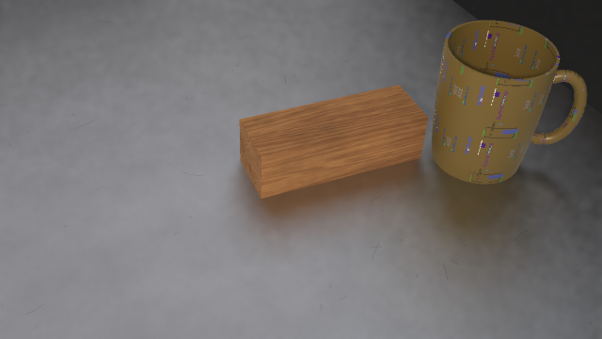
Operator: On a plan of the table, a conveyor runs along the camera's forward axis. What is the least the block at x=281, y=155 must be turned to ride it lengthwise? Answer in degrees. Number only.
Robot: 65
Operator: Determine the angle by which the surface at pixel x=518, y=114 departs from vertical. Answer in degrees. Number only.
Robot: 2
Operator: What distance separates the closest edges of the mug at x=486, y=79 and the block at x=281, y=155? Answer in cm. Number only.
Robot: 0.7
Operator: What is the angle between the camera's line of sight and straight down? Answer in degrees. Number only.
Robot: 49
